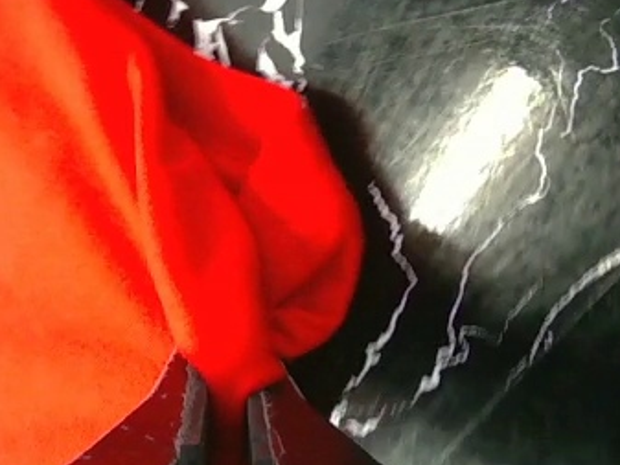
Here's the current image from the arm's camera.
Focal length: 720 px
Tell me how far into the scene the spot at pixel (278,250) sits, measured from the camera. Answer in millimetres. 136 mm.
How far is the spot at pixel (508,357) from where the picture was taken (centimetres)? 13.2 cm.
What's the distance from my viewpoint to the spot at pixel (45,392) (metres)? 0.172 m.
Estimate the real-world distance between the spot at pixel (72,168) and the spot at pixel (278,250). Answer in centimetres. 5.5 cm.
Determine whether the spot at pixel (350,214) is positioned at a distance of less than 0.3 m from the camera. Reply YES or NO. YES.
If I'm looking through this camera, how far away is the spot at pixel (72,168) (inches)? 6.2 in.
